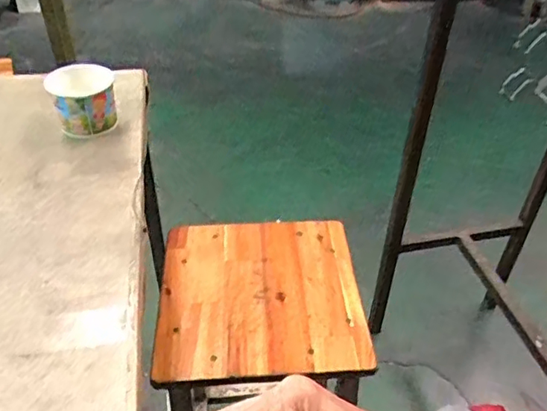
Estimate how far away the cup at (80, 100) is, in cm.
80.5
